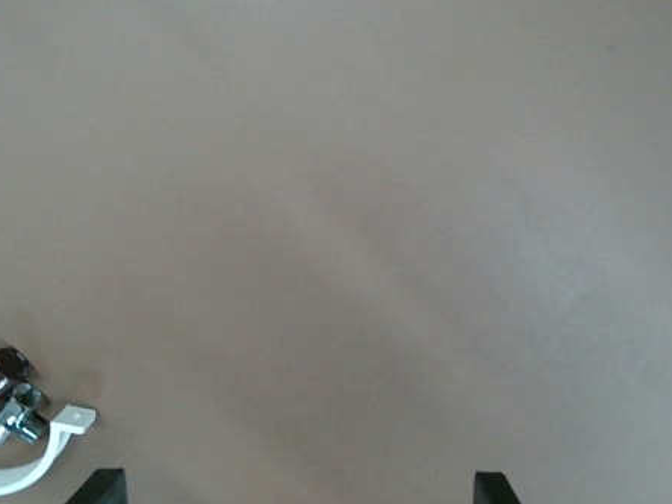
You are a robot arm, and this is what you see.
Along the camera's viewing axis, point [147, 276] is 42.7 centimeters out.
Relative to the camera, point [395, 315] sits at a depth of 43.7 centimeters.
Point [615, 262] and point [338, 501] sit about 29.8 centimeters from each other.
